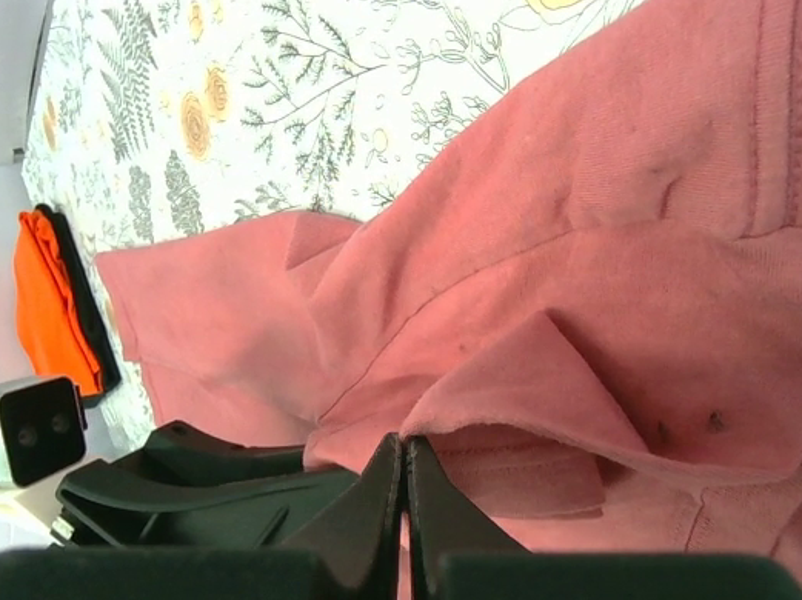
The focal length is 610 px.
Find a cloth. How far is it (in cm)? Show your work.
Position in the image: (63, 337)
Edges: (20, 217), (85, 397)
Apparent size = sqrt((85 - 20)^2 + (397 - 217)^2) = 191 px
Physical size ≈ 21.2 cm
Depth = focal length * physical size / apparent size = 610 * 21.2 / 191 = 67.7 cm
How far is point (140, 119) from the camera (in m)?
0.415
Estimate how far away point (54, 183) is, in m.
0.676
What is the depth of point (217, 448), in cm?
28.3
